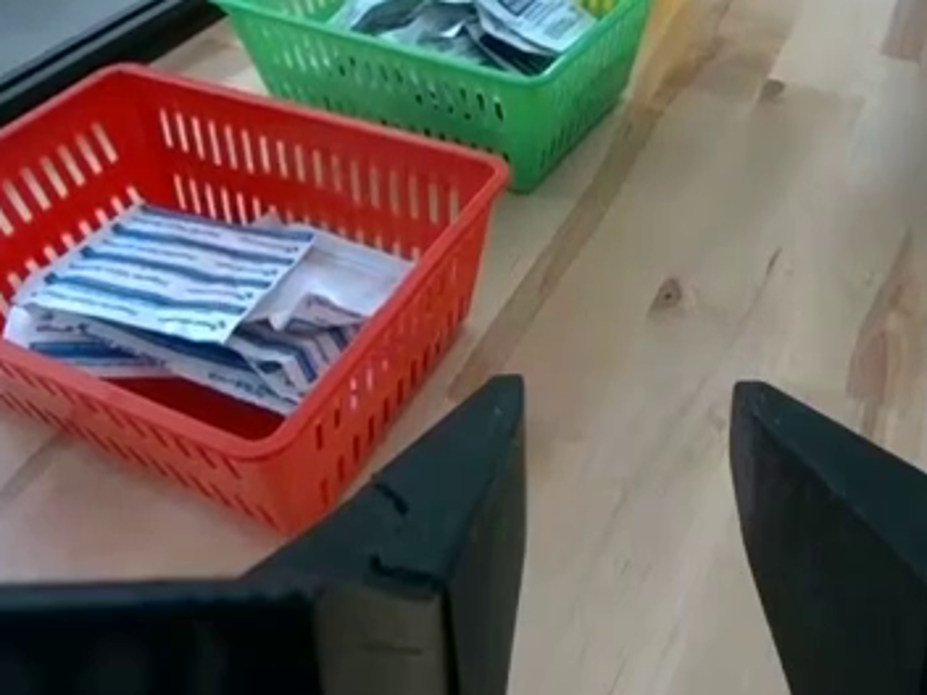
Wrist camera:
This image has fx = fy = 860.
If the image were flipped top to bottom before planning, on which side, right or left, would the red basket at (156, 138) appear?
Left

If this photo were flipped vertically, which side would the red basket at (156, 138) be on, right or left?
Left

